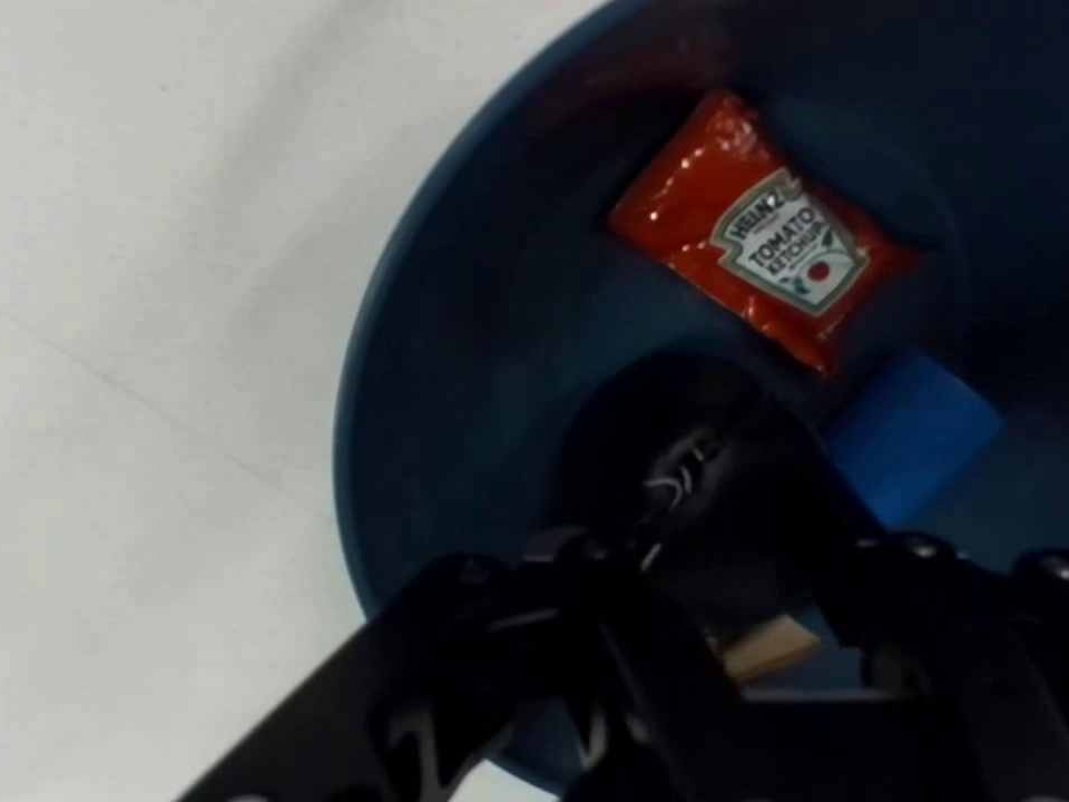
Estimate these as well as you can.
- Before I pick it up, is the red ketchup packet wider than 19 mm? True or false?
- True
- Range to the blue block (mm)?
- About 190 mm.
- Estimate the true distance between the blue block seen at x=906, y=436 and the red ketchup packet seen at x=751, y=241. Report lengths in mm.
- ~60 mm
